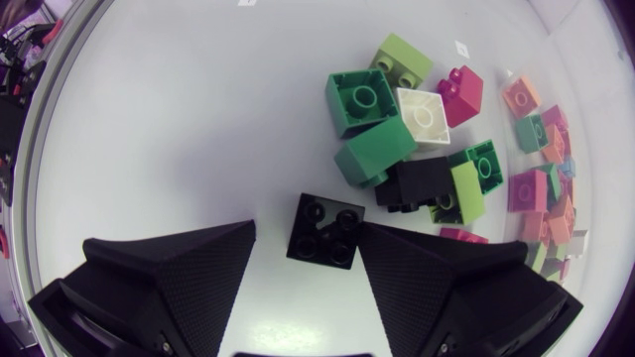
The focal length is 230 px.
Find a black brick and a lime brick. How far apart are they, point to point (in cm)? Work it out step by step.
Black brick: pixel (325, 231), depth ~ 9.8 cm
Lime brick: pixel (403, 59), depth ~ 10.8 cm
Difference across the image ~ 9.9 cm
Depth difference = 10.8 - 9.8 = 1.0 cm
Distance = sqrt(difference across the image**2 + depth difference**2) = sqrt(9.9**2 + 1.0**2) = 10.0 cm
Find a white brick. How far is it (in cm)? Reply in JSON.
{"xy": [422, 113], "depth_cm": 11.4}
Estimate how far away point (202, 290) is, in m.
0.062
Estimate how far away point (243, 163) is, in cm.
12.3
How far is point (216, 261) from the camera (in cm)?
7.2
